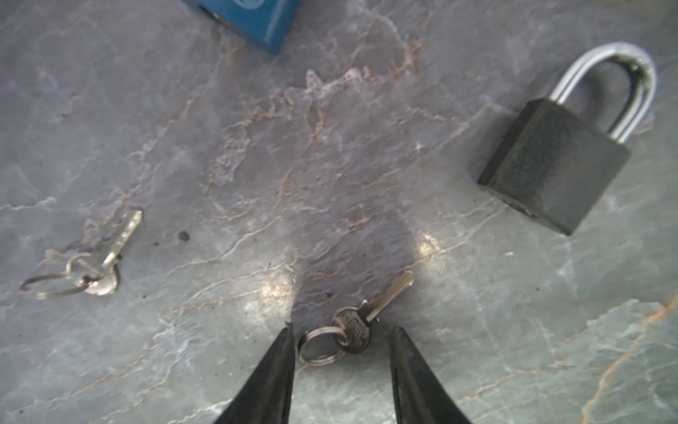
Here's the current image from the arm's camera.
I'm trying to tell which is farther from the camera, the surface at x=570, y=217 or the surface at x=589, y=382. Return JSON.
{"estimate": "surface at x=589, y=382"}
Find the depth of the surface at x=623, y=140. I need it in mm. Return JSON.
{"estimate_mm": 73}
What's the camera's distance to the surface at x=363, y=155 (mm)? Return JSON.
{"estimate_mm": 84}
